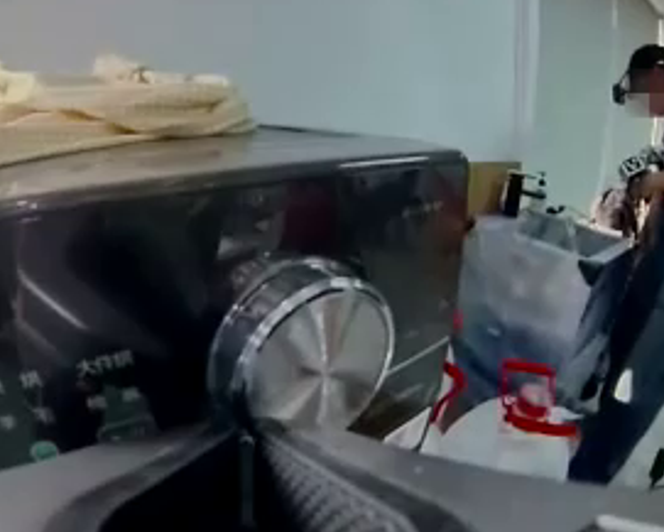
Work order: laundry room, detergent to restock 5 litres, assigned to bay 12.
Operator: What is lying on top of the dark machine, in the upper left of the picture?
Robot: A cream-coloured cloth
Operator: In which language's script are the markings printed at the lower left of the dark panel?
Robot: Chinese
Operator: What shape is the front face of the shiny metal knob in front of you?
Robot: The front face of the knob is round.
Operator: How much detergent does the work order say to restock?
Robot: The work order says to restock 5 litres of detergent.
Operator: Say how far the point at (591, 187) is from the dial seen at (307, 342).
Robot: Best guess: 327.1 cm.
